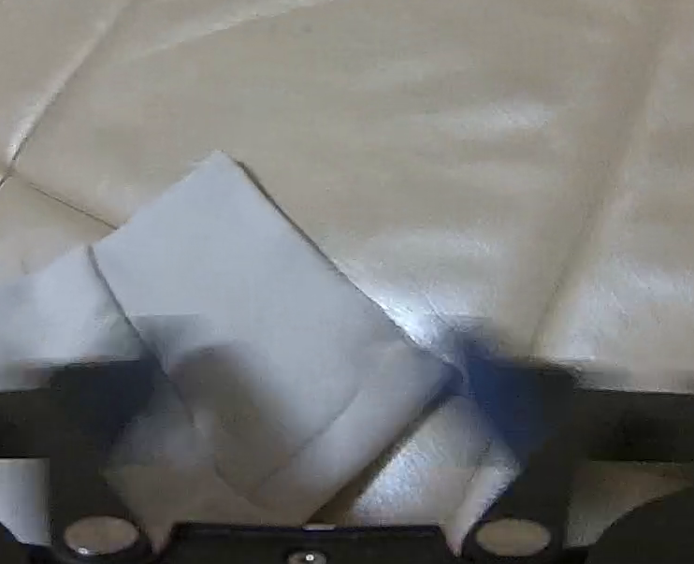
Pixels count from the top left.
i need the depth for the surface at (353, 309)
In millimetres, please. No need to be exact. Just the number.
166
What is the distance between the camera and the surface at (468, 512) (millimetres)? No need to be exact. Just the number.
143
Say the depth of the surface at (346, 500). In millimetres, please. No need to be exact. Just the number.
151
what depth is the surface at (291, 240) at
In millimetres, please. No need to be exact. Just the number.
177
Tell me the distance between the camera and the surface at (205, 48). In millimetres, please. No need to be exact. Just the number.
221
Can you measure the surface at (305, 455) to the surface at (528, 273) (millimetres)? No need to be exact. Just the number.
66
